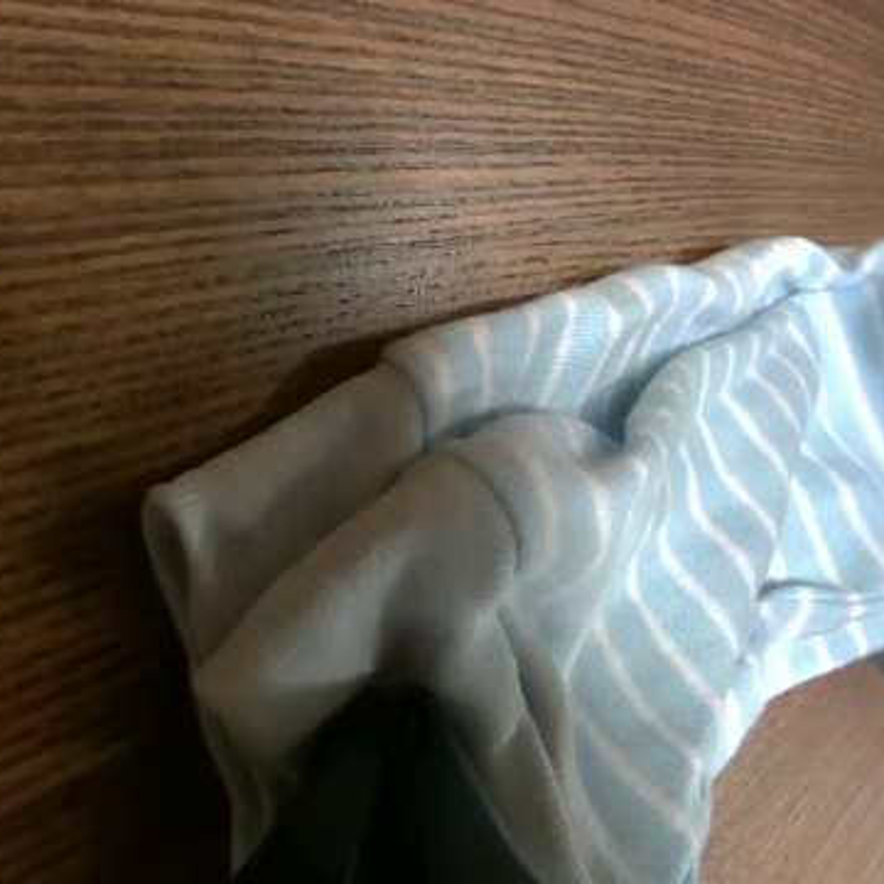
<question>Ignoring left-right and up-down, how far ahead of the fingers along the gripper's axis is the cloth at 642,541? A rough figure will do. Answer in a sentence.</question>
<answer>Along the gripper's pointing direction, the cloth at 642,541 lies ahead of the fingertips by 3 cm.</answer>
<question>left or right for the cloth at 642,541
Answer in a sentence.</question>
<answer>In the photo, the cloth at 642,541 is found to the right of the gripper.</answer>
